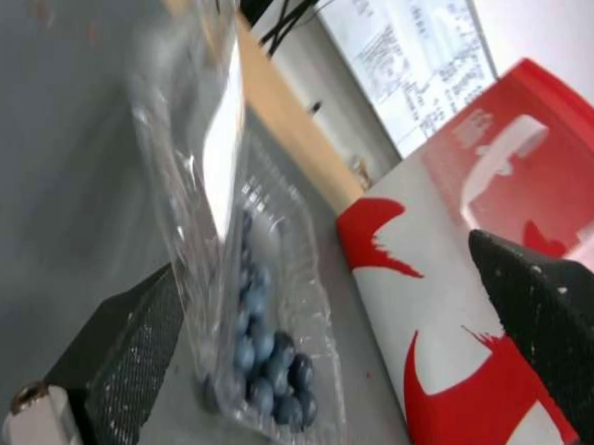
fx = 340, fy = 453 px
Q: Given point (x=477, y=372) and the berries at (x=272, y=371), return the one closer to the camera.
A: the berries at (x=272, y=371)
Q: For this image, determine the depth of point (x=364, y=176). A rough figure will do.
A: 321 cm
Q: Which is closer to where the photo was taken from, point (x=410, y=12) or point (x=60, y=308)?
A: point (x=60, y=308)
